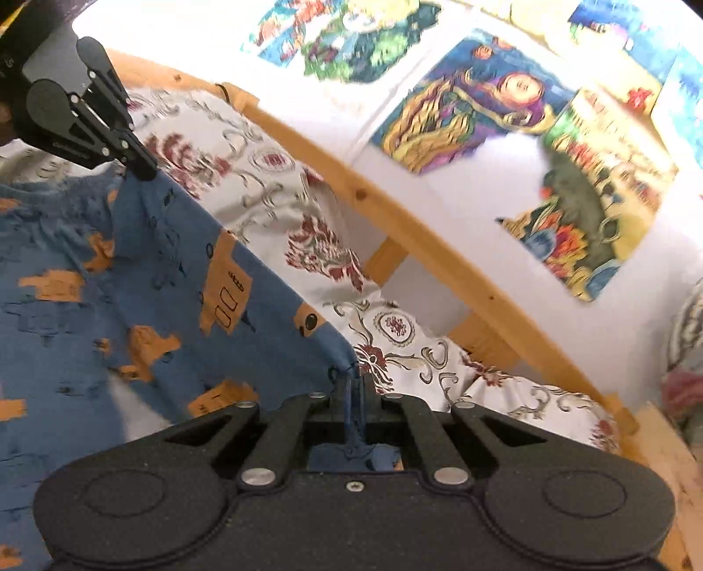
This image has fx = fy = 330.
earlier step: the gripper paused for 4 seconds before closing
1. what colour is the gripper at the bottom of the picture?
it's black.
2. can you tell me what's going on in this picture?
a gripper is holding the edge of a piece of printed blue fabric, another gripper holds it at the upper left, and behind it are a wooden frame, a patterned cloth and colourful pictures on a white wall.
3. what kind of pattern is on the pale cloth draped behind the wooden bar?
it has dark red floral motifs with curling, scroll-like vines.
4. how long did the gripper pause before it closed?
it paused for 4 seconds.
5. What distance separates the spot at (204, 435) from the camera? Roughly is fine.
The depth is 3 inches.
6. Which one's nearer, the spot at (294, 335) or the rail @ (395, 219)?
The spot at (294, 335), I think.
